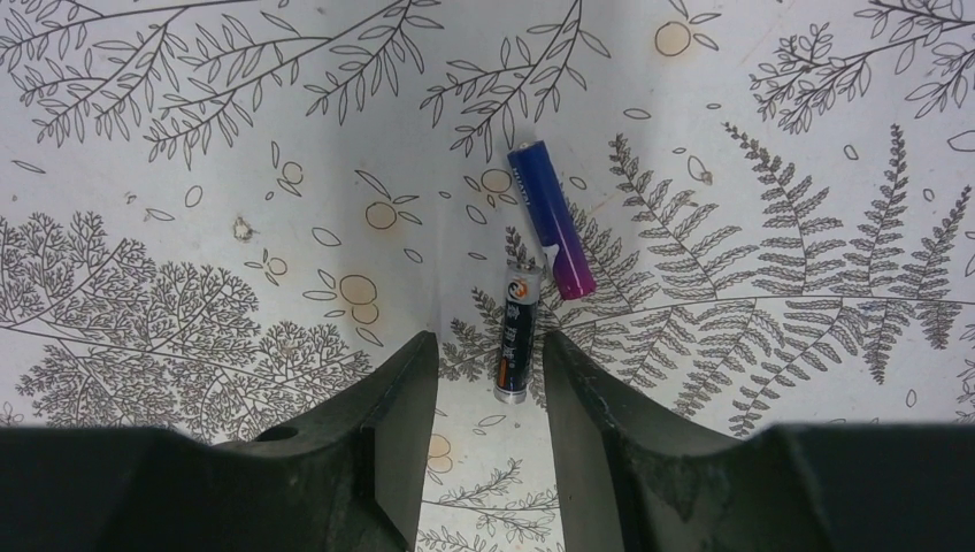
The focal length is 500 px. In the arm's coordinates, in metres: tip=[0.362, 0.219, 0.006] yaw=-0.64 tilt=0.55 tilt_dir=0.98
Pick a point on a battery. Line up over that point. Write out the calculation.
Battery: at (522, 282)
Going straight down, the gripper lands at: (489, 338)
Offset right in the picture ≈ 0.010 m
Offset up in the picture ≈ 0.020 m
Picture right, in the arm's axes = (cos(yaw), sin(yaw)) = (cos(-0.64), sin(-0.64)) = (0.802, -0.597)
Picture up, in the arm's axes = (-sin(yaw), cos(yaw)) = (0.597, 0.802)
Move = offset right × picture right + offset up × picture up = 0.010 × (0.802, -0.597) + 0.020 × (0.597, 0.802) = (0.020, 0.010) m
Goal = tip + move = (0.362, 0.219) + (0.020, 0.010) = (0.382, 0.229) m
Distance to move = √(0.020² + 0.010²) = 0.022 m
Lined up to begin with (within 0.02 m)? 0.022 ≥ 0.02, so no
